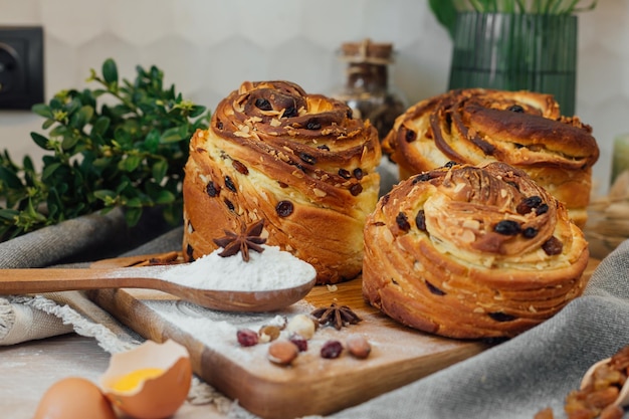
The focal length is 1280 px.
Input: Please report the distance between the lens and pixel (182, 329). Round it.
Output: around 64 centimeters
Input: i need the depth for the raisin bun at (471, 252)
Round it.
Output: around 63 centimeters
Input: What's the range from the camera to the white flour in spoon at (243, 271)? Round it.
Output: around 66 centimeters
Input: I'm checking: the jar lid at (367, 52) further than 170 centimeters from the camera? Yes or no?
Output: no
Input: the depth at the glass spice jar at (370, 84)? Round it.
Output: around 92 centimeters
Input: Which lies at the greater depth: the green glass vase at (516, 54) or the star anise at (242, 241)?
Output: the green glass vase
